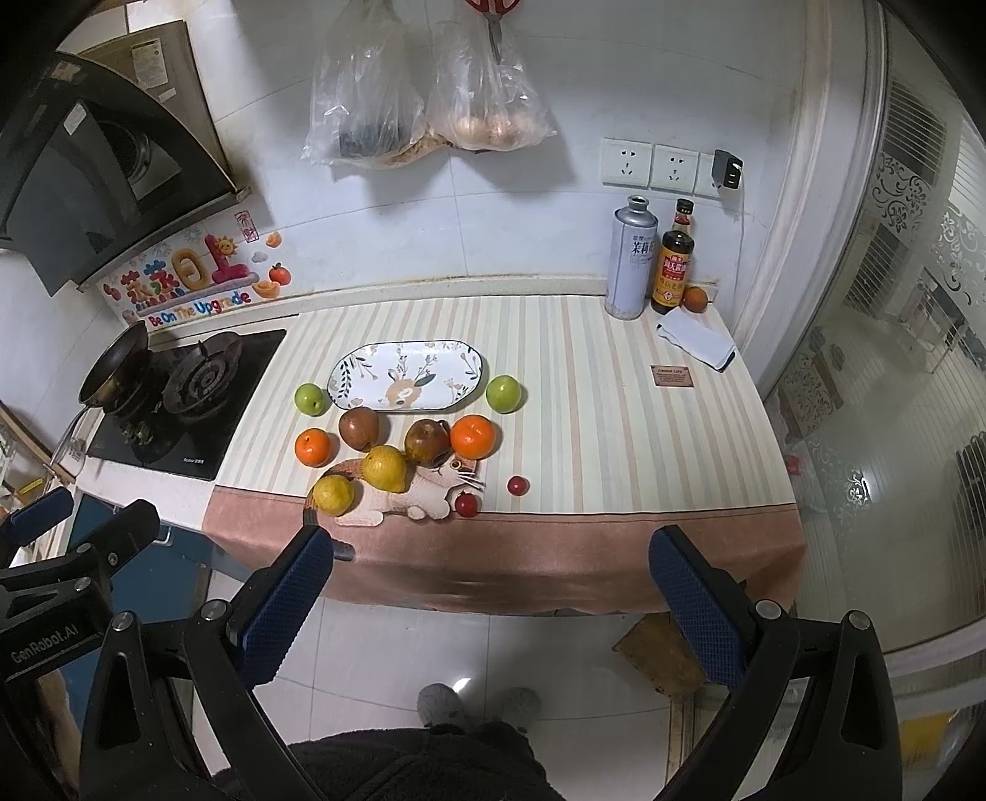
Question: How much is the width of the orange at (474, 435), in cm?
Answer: 6.7 cm

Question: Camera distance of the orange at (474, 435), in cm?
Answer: 53.4 cm

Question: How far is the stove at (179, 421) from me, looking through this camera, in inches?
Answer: 26.3 in

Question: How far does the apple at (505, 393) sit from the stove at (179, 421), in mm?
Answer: 751 mm

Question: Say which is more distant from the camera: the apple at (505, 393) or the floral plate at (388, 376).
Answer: The floral plate

